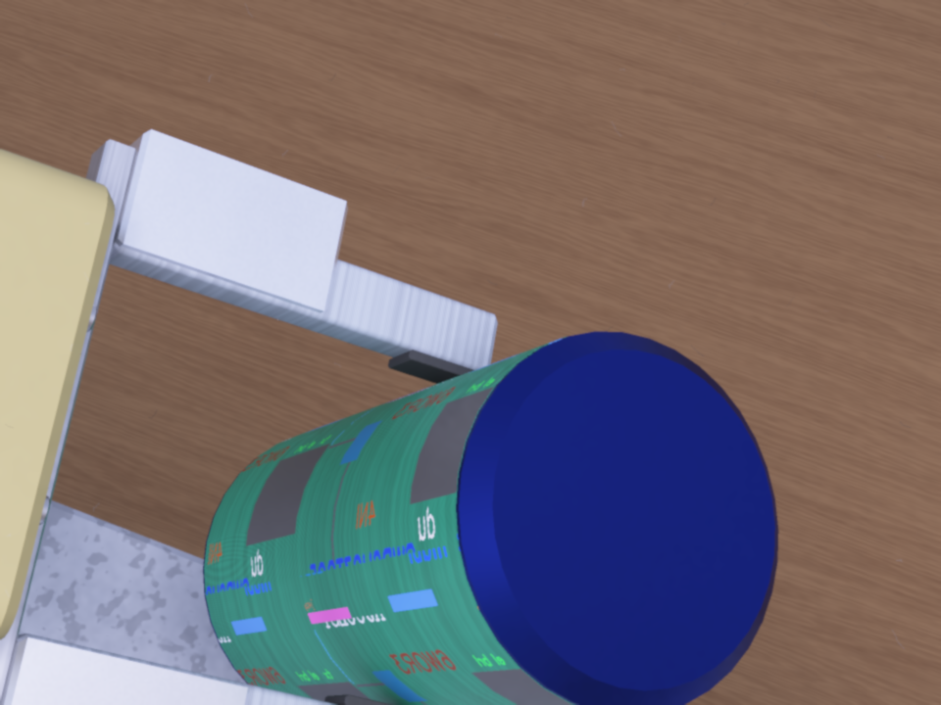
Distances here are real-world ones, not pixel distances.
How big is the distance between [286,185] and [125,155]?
32 mm

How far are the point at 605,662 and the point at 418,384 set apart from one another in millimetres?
1054

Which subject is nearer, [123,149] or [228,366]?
[123,149]

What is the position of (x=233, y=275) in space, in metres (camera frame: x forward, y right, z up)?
(0.332, -0.044, 0.014)

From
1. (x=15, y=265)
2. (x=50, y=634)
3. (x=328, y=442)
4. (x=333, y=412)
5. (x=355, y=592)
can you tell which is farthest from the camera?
(x=333, y=412)

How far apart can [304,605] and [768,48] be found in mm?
1207

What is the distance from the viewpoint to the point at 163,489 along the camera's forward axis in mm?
1311

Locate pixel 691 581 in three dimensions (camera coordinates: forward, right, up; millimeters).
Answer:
(304, 38, -39)

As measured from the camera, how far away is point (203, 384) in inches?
53.09

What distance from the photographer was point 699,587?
30.5 cm

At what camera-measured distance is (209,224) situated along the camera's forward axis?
33.2cm

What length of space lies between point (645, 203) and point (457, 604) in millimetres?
1139

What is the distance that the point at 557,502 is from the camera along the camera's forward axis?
0.964 feet

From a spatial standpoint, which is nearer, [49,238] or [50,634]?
[49,238]

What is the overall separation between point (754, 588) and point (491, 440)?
5.7 centimetres

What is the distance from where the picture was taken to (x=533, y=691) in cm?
29.6

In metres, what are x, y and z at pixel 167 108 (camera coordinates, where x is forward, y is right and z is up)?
(1.463, -0.249, 0.201)

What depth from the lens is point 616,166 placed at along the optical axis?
1.428 meters

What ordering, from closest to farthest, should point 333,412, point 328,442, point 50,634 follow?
1. point 328,442
2. point 50,634
3. point 333,412

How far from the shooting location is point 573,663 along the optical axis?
289mm

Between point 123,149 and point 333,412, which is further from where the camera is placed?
point 333,412

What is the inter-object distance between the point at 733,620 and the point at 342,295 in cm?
9.8

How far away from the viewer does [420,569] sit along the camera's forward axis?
0.301 metres
